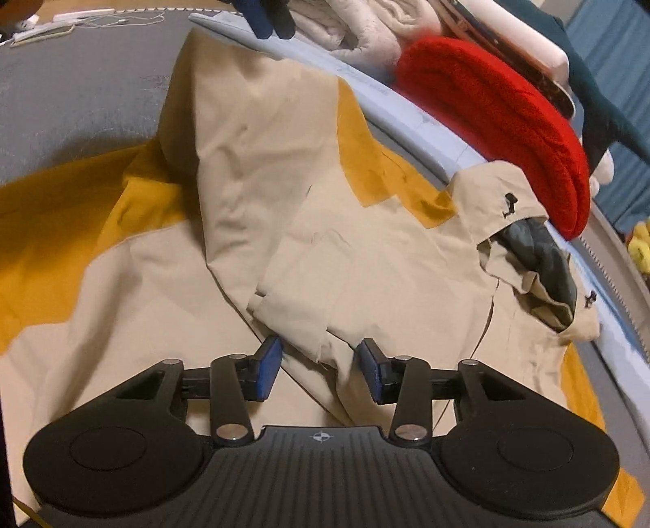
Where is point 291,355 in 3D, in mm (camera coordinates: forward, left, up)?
(149, 16, -43)

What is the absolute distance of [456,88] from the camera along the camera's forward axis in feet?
1.735

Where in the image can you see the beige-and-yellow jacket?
(325,227)

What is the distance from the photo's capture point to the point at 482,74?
0.468 metres

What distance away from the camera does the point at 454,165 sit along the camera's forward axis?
1.538 feet

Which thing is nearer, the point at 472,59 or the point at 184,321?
the point at 184,321

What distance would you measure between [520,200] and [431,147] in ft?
0.614

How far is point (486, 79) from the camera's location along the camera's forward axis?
468mm

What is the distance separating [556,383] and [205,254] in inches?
14.51

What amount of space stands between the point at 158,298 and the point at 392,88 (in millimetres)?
722

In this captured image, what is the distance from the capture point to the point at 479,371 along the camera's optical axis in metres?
0.081

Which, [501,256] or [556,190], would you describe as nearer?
[501,256]

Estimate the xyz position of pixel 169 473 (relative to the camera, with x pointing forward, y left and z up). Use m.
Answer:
(0.041, 0.028, -0.036)

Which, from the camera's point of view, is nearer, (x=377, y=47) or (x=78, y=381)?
(x=78, y=381)

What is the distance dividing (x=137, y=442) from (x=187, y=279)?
0.125m

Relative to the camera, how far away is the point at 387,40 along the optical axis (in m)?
0.569

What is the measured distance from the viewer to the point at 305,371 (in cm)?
14.8

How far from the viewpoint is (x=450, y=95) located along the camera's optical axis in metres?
0.548
